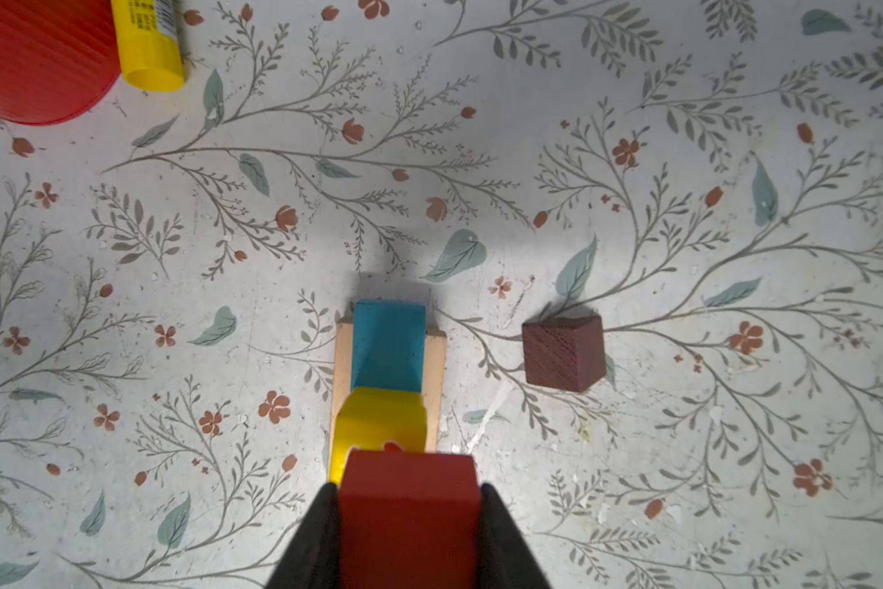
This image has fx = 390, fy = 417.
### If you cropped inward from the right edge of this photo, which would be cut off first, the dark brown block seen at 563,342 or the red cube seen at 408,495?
The dark brown block.

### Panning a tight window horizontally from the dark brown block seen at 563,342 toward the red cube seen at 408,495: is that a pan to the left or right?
Left.

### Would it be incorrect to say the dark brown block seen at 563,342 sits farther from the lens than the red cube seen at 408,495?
No.

